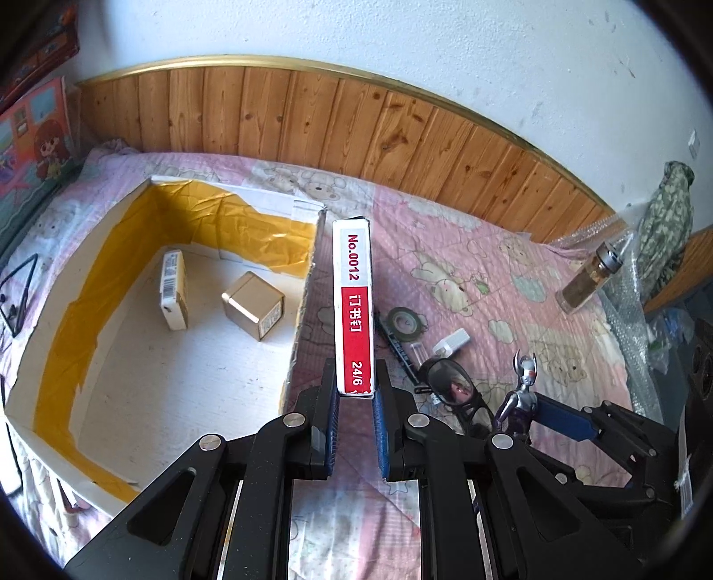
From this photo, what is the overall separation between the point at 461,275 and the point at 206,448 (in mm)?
458

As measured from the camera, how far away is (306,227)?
286 mm

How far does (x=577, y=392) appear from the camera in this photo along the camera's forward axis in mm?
355

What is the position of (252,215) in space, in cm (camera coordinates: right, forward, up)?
(-11.0, 28.0, 8.8)

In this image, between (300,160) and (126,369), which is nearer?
(126,369)

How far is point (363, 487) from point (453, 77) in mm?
631

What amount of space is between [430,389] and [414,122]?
46.6 cm

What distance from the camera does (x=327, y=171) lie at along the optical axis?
53.8 centimetres

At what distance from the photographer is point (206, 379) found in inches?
9.62

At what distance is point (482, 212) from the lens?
0.597 meters

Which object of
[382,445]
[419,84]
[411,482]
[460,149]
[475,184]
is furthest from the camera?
[475,184]

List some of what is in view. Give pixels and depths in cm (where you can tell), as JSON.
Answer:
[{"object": "staple box", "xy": [354, 307], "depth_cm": 10.1}, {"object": "carton", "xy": [58, 348]}]

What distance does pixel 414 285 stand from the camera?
1.289 feet

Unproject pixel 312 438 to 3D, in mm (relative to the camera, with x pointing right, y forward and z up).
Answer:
(-12, 73, -42)

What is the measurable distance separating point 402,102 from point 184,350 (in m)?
0.524

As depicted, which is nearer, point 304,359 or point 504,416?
point 504,416

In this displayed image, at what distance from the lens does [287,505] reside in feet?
0.172

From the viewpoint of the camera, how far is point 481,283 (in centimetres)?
44.9
